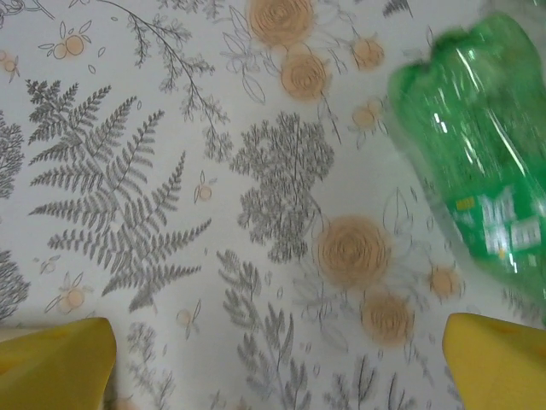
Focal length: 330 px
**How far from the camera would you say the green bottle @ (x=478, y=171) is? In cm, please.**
approx. 14.5 cm

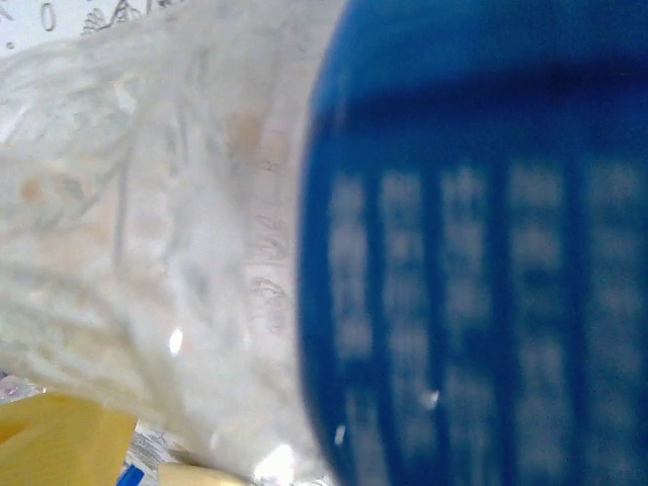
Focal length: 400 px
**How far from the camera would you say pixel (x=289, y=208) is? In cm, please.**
approx. 10.4 cm

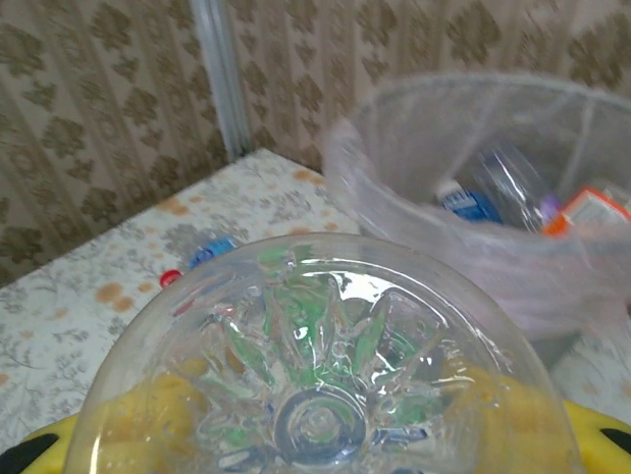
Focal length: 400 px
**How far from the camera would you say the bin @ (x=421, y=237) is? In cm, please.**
approx. 25.0 cm

